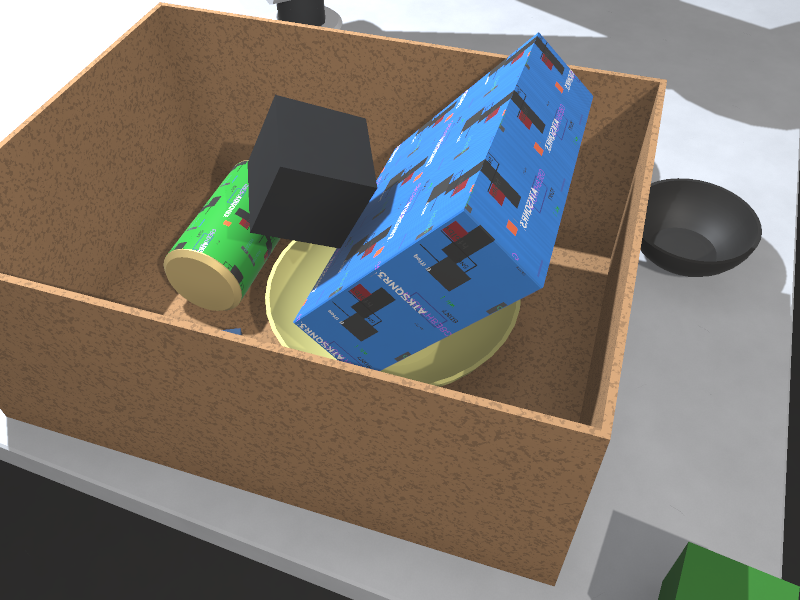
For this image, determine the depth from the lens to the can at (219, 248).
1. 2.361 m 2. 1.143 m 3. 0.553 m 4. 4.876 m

3

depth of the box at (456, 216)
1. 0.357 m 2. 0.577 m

1

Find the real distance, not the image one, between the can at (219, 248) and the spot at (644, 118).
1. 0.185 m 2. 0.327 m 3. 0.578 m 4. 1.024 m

2

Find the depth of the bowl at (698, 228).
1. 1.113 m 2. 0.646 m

2

